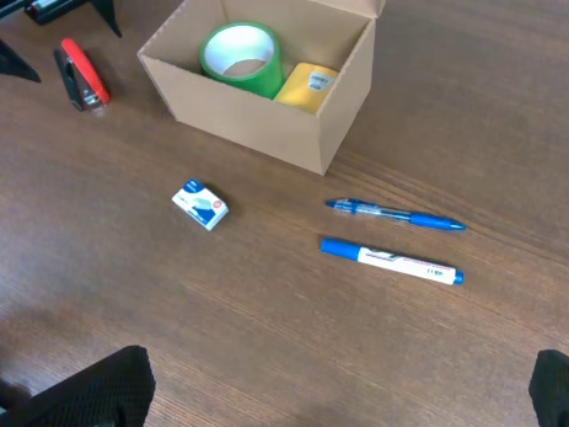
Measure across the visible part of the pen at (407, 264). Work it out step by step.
True size ≈ 14.0 cm
Opposite edges: (321, 243), (463, 279)
Size in the image = √((463 − 321)² + (279 − 243)²) = 146 px
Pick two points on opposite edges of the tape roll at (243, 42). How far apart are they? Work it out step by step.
True size ≈ 9.3 cm
Opposite edges: (204, 40), (282, 67)
Size in the image = √((282 − 204)² + (67 − 40)²) = 83 px
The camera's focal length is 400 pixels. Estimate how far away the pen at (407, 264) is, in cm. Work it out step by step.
Depth = focal length × true size ÷ size in the image = 400 × 14.0 ÷ 146 = 38.4 cm
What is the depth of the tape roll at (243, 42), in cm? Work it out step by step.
Depth = focal length × true size ÷ size in the image = 400 × 9.3 ÷ 83 = 44.8 cm
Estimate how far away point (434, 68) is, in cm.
50.0
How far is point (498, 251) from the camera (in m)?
0.40
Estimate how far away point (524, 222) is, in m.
0.41
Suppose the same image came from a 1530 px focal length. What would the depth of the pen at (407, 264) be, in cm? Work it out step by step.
Depth = focal length × true size ÷ size in the image = 1530 × 14.0 ÷ 146 = 146.7 cm
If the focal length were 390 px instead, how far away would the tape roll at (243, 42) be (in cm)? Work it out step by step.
Depth = focal length × true size ÷ size in the image = 390 × 9.3 ÷ 83 = 43.7 cm
